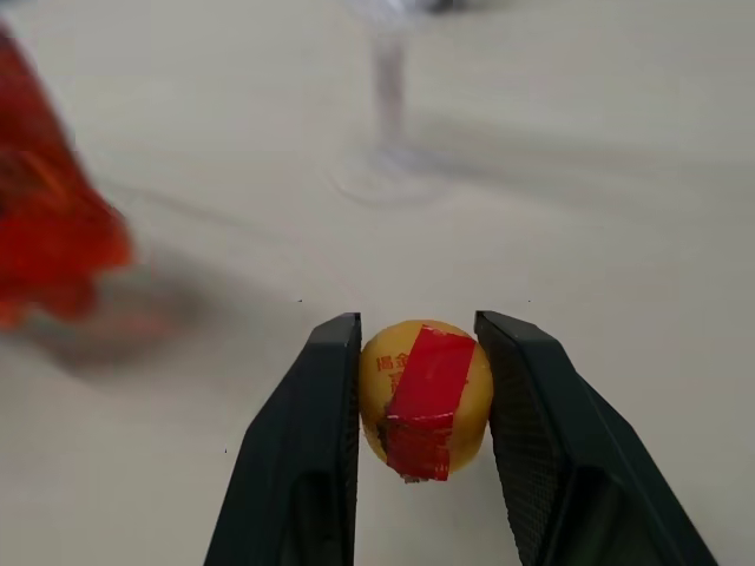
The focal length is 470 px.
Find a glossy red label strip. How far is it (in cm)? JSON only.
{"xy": [426, 400], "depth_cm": 7.8}
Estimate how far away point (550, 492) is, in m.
0.063
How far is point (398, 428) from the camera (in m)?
0.077
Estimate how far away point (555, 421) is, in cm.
6.3
